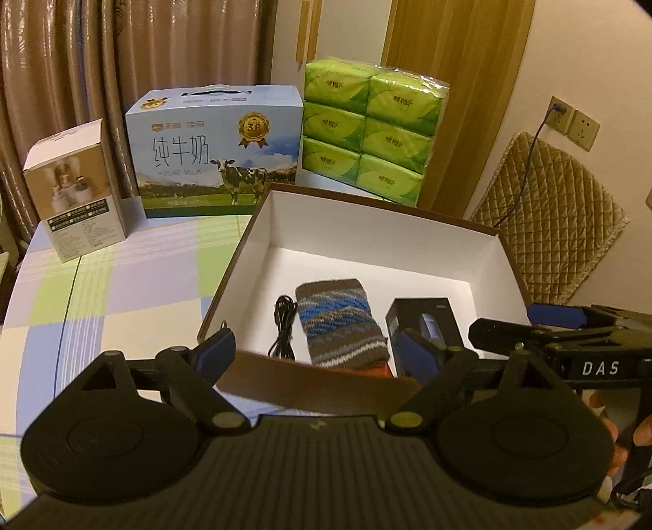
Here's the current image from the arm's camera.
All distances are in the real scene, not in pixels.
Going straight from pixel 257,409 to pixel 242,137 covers 36.5 cm.
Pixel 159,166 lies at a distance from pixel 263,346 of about 31.7 cm.
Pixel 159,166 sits 41.5 cm from the camera.
